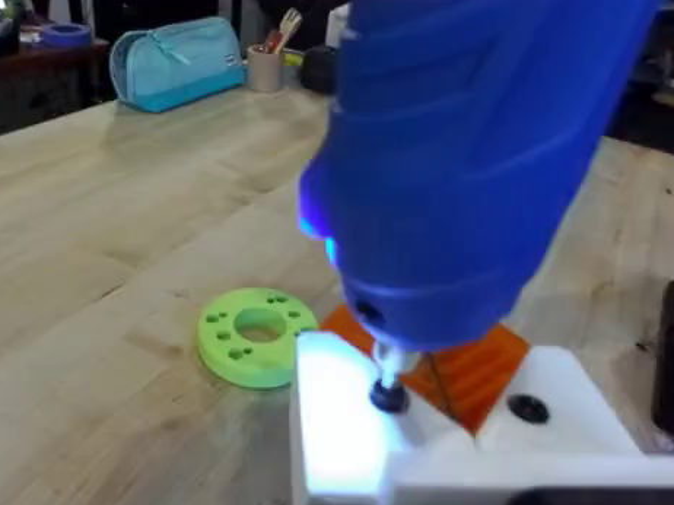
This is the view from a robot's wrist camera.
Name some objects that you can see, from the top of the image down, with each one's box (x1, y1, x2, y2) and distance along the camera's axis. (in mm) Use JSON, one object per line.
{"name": "teal pencil case", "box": [109, 18, 245, 112], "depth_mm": 739}
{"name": "blue tape roll", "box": [41, 23, 92, 48], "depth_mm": 1351}
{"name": "beige cup", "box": [245, 45, 283, 93], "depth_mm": 839}
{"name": "green plastic ring", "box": [197, 288, 318, 388], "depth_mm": 398}

